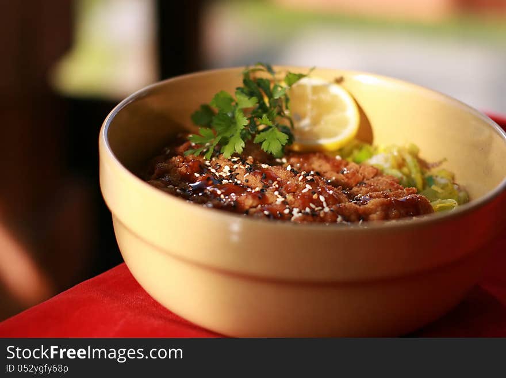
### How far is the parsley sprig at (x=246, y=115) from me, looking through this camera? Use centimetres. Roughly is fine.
~41 centimetres.

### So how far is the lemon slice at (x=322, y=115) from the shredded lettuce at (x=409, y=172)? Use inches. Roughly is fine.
~2 inches.

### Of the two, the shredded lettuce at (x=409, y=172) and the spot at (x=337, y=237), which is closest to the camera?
The spot at (x=337, y=237).

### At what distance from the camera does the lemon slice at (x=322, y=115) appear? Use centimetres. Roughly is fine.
~43 centimetres.

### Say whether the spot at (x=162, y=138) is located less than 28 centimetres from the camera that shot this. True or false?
False.

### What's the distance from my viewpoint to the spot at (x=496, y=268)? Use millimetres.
~353 millimetres.

